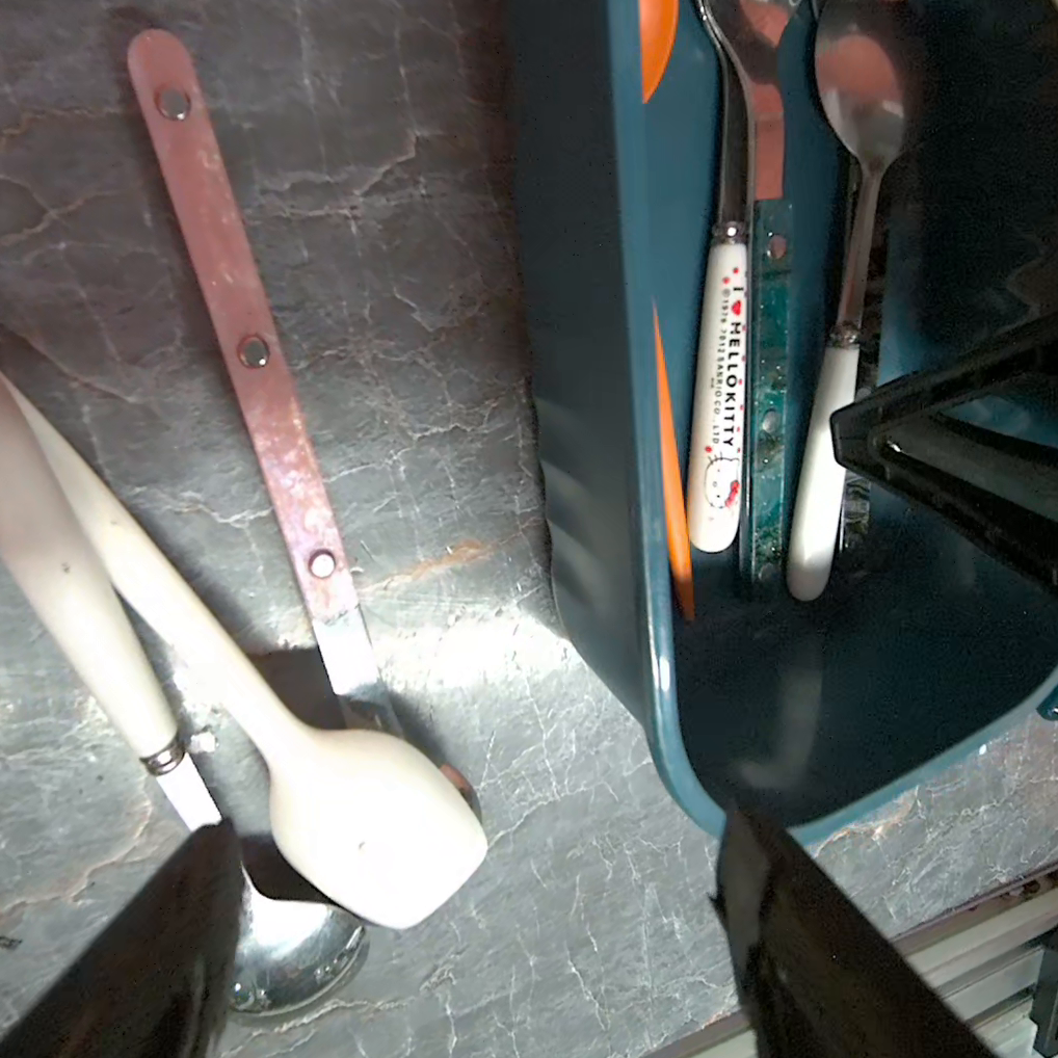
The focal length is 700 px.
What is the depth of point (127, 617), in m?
0.145
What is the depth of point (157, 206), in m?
0.142
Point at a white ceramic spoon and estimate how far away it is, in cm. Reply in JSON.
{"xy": [378, 831], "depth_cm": 15.8}
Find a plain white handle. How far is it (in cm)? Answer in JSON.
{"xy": [821, 476], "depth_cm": 21.8}
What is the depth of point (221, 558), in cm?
16.0
